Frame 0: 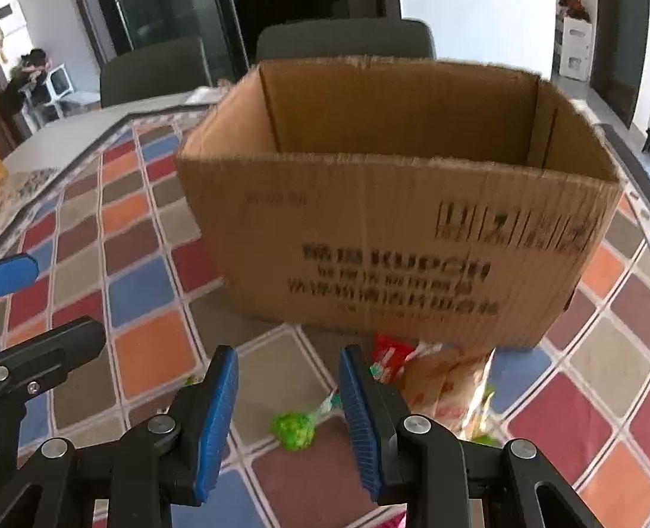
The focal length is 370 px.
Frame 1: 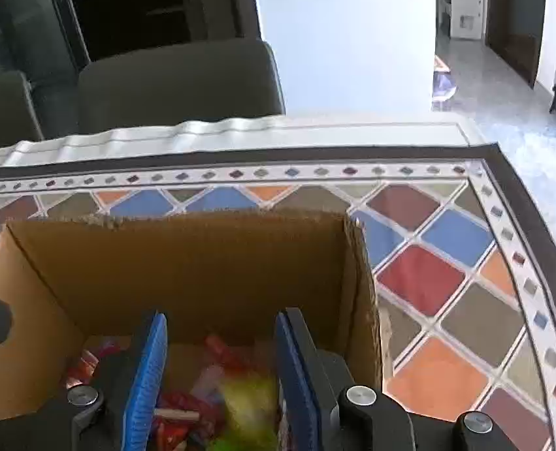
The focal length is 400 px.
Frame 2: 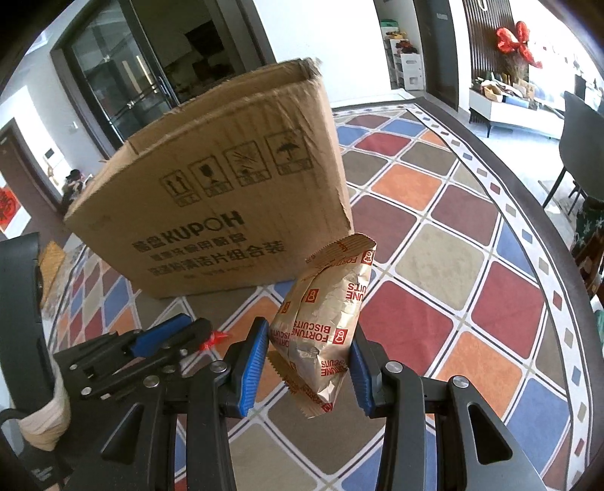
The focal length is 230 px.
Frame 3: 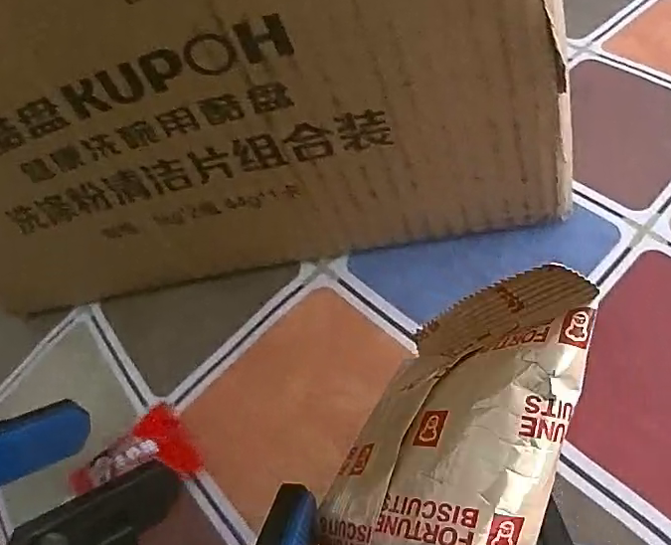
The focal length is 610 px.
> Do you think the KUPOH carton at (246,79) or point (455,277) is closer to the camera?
The KUPOH carton at (246,79).
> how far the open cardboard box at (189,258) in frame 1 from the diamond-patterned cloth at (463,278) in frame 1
approx 10.4 inches
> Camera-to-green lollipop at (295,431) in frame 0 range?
7.8 inches.
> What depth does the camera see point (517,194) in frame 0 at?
The depth is 5.5 inches.
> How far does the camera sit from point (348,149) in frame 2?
Around 12.3 inches.
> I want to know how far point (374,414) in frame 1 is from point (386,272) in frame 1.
The distance is about 12.4 inches.
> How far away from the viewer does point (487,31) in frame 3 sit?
Depth: 5.1 inches.
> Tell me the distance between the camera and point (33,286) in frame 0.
Roughly 13.3 inches from the viewpoint.
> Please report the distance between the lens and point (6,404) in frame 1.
About 8.3 inches from the camera.
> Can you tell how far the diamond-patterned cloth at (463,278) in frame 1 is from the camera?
The diamond-patterned cloth at (463,278) in frame 1 sits about 14.1 inches away.
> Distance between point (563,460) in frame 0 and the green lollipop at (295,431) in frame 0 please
Around 7.0 inches, point to point.
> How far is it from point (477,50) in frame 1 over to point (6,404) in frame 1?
Best guess: 138.8 inches.
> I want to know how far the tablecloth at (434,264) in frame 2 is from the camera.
It's roughly 6.9 inches from the lens.
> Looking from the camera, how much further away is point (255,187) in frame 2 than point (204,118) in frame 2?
About 1.3 inches.
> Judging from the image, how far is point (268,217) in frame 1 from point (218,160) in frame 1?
About 13.4 inches, straight-line.
